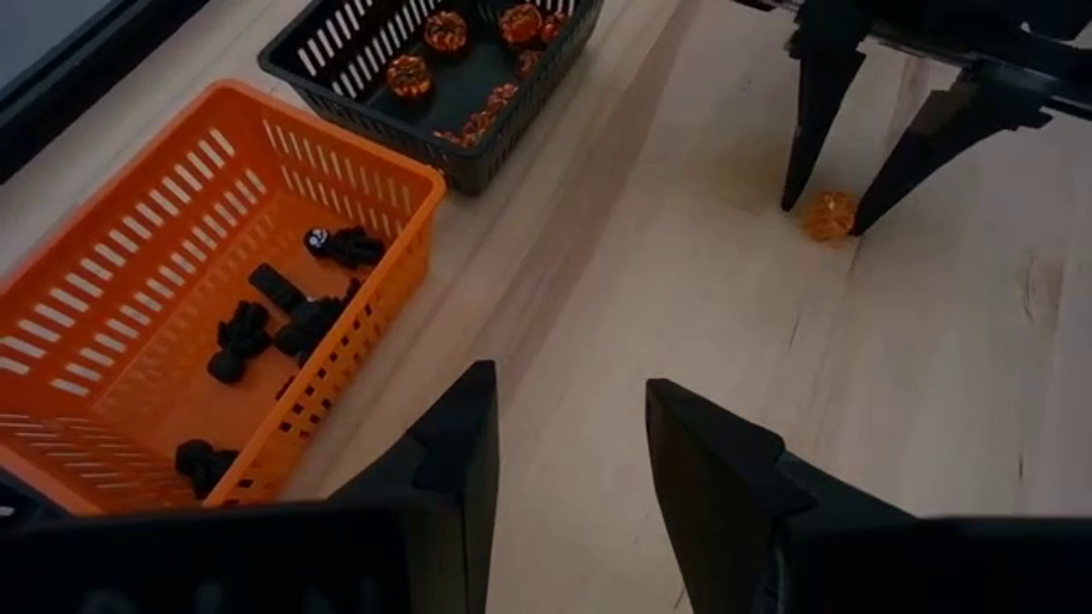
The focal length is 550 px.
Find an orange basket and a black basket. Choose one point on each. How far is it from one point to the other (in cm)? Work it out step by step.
Orange basket: at (251, 176), depth ≈ 25.5 cm
Black basket: at (335, 48), depth ≈ 26.6 cm
Difference in the image plane ≈ 7.4 cm
Depth difference = 26.6 - 25.5 = 1.1 cm
Distance = √(difference in the image plane² + depth difference²) = √(7.4² + 1.1²) = 7.5 cm
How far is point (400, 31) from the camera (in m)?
0.299
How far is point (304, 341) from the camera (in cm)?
23.0
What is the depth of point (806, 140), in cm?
24.6
